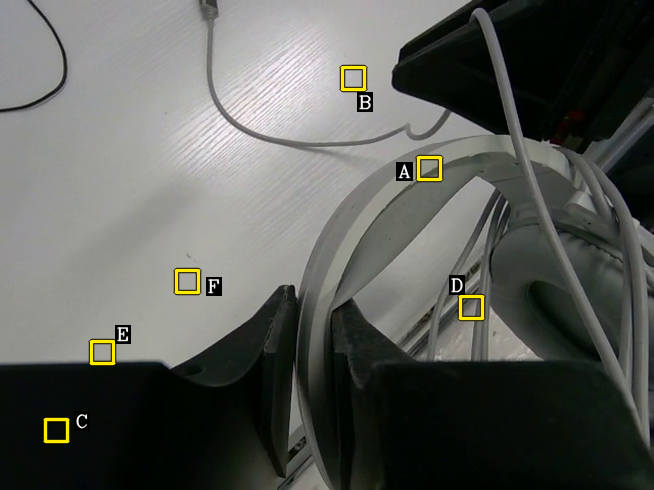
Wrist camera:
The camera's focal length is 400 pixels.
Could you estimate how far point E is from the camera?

0.35 metres

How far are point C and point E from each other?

0.38 metres

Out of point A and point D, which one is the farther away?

point D

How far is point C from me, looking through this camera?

0.03 metres

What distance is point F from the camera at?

0.37 metres

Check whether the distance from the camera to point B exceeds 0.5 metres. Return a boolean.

false

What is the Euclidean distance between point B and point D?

0.26 metres

